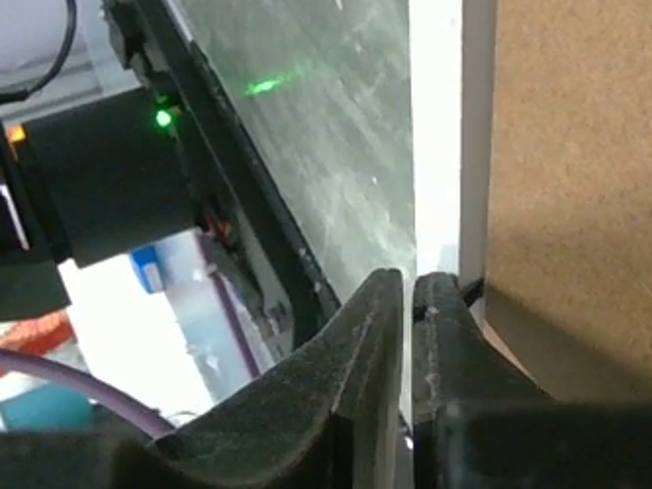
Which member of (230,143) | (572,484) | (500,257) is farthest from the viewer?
(230,143)

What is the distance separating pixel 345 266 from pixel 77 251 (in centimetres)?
12.2

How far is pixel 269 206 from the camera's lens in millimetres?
313

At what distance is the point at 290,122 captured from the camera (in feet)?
0.85

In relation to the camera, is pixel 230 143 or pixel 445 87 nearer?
pixel 445 87

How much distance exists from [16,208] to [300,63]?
5.82 inches

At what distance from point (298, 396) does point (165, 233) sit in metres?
0.27

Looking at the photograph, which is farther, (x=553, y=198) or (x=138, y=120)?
(x=138, y=120)

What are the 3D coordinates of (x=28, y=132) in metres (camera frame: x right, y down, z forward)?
(-0.110, -0.043, 0.333)

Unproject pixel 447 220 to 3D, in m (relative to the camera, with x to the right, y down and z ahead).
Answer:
(0.022, -0.005, 0.153)

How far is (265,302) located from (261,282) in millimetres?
11

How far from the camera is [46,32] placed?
67.1 centimetres

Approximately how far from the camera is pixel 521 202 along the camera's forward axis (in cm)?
13.6

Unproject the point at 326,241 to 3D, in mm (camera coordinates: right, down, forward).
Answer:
(1, -1, 273)

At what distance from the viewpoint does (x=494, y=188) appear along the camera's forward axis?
14.3 centimetres

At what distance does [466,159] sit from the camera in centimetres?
13.9

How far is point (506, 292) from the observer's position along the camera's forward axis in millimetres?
154

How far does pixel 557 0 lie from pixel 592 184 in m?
0.03

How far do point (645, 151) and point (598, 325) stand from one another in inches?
1.44

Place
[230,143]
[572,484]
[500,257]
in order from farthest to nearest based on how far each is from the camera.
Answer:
[230,143] > [500,257] > [572,484]

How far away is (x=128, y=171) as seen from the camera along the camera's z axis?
1.089 ft

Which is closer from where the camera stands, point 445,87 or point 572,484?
point 572,484

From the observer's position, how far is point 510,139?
0.434 ft
